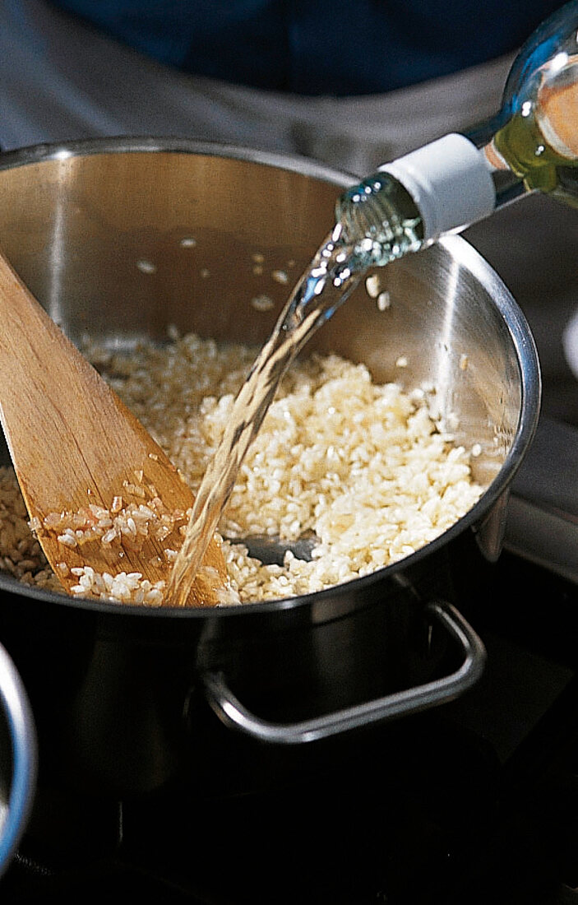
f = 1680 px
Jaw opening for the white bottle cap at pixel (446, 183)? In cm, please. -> About 2.8 cm
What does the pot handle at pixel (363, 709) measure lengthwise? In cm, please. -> About 8.6 cm
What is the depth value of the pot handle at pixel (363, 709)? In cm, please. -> About 54.0 cm
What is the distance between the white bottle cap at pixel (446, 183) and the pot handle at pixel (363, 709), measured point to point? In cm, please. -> About 17.3 cm
